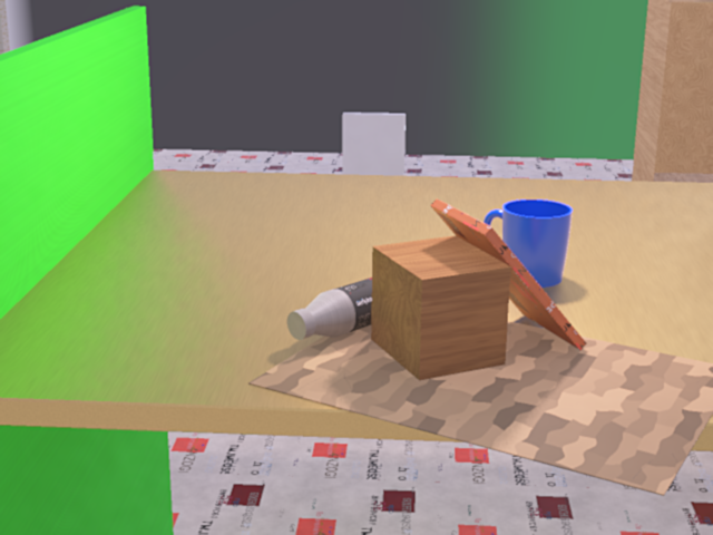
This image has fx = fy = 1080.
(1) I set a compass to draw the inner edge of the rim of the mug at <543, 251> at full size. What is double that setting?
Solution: About 3.1 inches.
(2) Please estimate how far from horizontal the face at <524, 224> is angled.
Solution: About 89 deg.
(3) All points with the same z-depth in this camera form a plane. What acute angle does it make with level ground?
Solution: About 71 deg.
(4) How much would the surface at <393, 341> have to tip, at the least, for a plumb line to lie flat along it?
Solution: About 0 deg.
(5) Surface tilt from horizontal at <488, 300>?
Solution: About 90 deg.
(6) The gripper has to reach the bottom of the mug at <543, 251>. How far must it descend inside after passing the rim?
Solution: About 3.4 inches.
